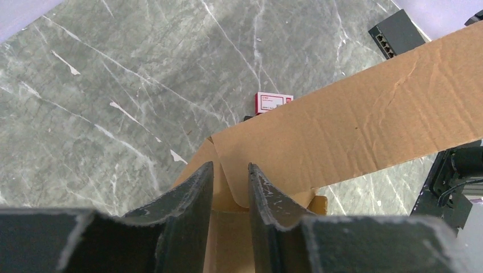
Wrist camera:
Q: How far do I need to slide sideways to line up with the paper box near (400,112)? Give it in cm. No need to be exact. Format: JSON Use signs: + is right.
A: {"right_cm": 9}
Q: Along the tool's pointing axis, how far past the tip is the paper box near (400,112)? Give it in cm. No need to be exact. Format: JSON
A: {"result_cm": 1}
